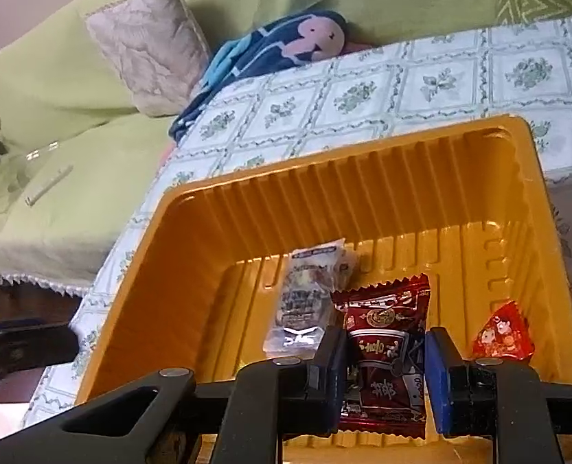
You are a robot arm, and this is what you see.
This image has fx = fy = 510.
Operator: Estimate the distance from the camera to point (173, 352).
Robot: 0.346 m.
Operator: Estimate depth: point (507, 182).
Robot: 0.290 m.
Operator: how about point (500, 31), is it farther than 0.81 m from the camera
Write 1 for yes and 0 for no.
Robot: 0
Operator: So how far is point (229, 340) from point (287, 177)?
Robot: 0.120 m.
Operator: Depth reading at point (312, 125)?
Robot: 0.504 m.
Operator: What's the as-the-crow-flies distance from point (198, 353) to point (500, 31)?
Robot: 0.433 m.
